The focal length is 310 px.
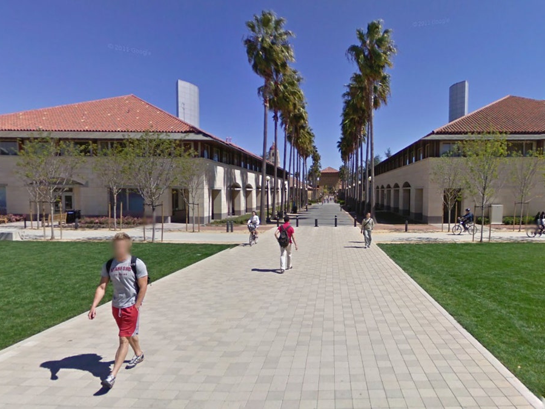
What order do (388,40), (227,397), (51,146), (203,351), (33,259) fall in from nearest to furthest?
(227,397)
(203,351)
(33,259)
(51,146)
(388,40)

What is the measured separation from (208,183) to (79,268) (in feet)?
54.4

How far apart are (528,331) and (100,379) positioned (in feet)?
20.6

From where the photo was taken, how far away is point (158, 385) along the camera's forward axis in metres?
3.88

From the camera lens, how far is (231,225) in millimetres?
22081

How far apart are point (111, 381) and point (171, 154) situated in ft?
52.3

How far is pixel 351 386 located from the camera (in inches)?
142

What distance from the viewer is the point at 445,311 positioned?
582 centimetres

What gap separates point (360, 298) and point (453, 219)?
23.7 metres

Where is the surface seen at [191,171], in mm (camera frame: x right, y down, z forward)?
(-4777, -1986, 19781)

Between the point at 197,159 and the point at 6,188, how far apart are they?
17.2m

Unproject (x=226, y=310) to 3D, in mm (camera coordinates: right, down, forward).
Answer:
(-883, 2110, 6403)

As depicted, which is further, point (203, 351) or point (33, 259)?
point (33, 259)

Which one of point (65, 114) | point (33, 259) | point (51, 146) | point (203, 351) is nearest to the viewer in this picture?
point (203, 351)

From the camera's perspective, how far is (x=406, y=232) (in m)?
20.2

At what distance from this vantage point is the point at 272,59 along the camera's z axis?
2364cm

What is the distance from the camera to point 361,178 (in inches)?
1441

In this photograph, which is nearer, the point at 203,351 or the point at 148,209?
the point at 203,351

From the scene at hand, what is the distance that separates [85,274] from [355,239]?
1229cm

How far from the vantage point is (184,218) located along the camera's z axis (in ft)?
94.9

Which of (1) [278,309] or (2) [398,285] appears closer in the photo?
(1) [278,309]

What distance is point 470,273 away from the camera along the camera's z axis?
865 cm

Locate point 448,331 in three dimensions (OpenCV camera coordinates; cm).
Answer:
(293, 210, 490)
